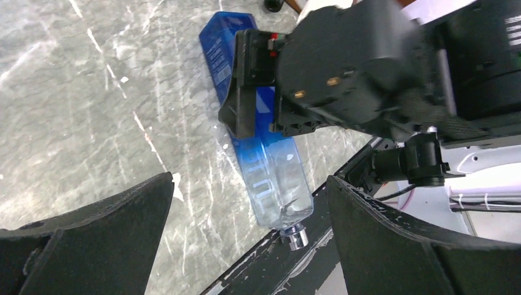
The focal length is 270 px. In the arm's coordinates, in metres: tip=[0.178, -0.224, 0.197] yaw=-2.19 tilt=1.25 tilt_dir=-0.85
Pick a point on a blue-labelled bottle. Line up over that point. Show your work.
Blue-labelled bottle: pixel (268, 158)
Spot straight below the gripper: (159, 202)
Error right in the picture ≈ 0.117 m
Error up in the picture ≈ 0.060 m
Picture right, in the arm's axes = (cos(yaw), sin(yaw)) = (cos(-2.19), sin(-2.19)) = (-0.580, -0.814)
Picture up, in the arm's axes = (-sin(yaw), cos(yaw)) = (0.814, -0.580)
Move = error right × picture right + error up × picture up = 0.117 × (-0.580, -0.814) + 0.060 × (0.814, -0.580) = (-0.019, -0.130) m
Goal = tip + move = (0.178, -0.224) + (-0.019, -0.130) = (0.159, -0.354) m
Distance to move = √((-0.019)² + (-0.130)²) = 0.131 m
Lined up before moving (within 0.02 m)? 0.131 ≥ 0.02, so no
